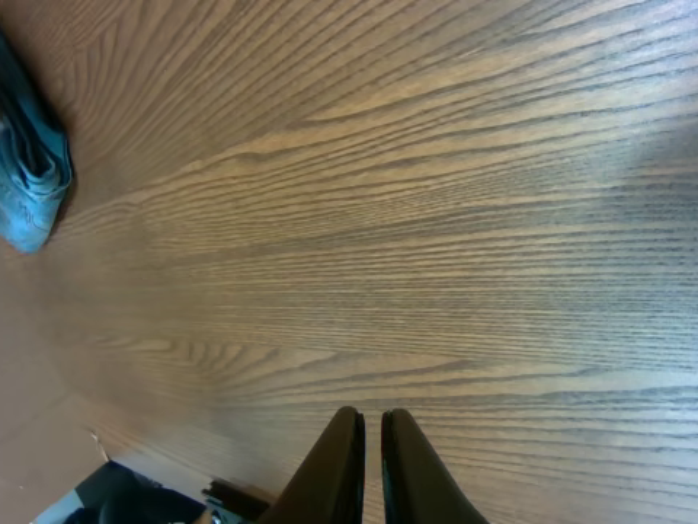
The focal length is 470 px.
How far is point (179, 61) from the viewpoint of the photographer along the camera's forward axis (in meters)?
0.342

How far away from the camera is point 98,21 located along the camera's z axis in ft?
1.264

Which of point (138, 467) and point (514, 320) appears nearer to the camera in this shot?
point (514, 320)

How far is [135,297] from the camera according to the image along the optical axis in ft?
1.774

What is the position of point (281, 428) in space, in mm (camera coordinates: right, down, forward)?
(-64, 159, 454)

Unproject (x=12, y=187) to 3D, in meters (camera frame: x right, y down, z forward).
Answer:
(-0.354, -0.079, 0.509)

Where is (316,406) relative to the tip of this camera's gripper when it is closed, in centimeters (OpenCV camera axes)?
(-3.2, 8.8, 30.7)

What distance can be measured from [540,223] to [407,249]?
8.1 centimetres

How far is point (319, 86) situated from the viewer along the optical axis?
0.274 metres

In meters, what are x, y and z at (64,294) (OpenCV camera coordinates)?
(-0.403, 0.047, 0.685)

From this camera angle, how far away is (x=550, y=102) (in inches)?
7.91

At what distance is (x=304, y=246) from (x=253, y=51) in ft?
0.425

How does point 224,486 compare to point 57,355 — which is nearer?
point 224,486

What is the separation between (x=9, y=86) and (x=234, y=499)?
0.503m

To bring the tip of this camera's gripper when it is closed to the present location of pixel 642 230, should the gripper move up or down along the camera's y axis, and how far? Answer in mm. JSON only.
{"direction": "up", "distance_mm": 48}

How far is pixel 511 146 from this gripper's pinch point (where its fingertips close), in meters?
0.168

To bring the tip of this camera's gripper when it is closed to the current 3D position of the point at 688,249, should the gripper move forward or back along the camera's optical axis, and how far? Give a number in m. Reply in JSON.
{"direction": "forward", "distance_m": 0.094}

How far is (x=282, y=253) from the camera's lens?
0.353 metres

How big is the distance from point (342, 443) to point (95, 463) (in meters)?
1.038

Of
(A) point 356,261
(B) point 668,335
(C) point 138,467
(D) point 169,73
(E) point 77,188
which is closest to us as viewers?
(B) point 668,335

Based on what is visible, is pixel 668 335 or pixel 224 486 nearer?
pixel 668 335

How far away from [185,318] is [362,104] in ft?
1.051

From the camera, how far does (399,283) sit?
293 millimetres

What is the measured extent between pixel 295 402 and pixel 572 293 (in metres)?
0.271

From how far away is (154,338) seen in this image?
55.2 centimetres

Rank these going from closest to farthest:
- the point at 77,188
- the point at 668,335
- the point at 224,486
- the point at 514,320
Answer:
the point at 668,335
the point at 514,320
the point at 77,188
the point at 224,486

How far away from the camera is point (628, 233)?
0.201 m
